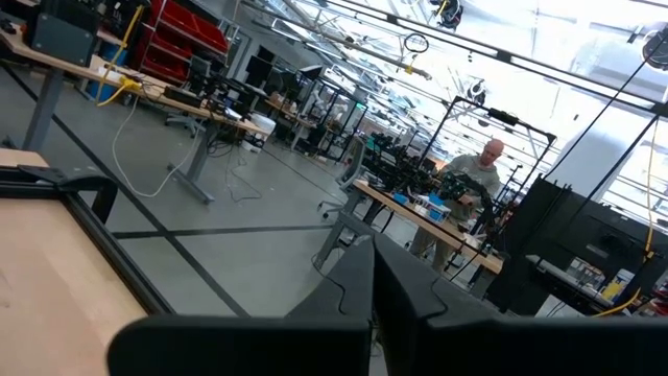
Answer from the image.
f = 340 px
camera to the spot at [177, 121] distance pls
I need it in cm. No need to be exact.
472 cm.
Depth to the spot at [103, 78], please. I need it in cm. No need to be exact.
Approximately 201 cm.
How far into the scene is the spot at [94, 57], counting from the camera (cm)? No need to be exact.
The camera is 228 cm from the spot at [94, 57].
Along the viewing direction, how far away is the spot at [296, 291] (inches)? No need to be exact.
Close to 93 in.
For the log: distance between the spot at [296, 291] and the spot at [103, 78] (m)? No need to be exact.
I get 1.82 m.
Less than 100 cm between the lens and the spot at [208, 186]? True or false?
False
